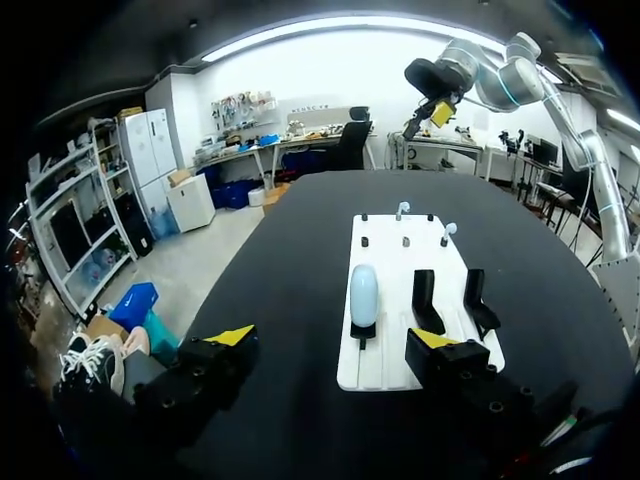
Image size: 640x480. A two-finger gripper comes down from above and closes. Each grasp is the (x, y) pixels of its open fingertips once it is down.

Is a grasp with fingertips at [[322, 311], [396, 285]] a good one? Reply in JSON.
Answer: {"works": true}

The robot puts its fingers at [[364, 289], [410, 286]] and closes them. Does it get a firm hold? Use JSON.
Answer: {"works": false, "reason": "finger_hits_object"}

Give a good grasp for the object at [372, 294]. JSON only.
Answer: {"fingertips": [[338, 307], [388, 306]]}

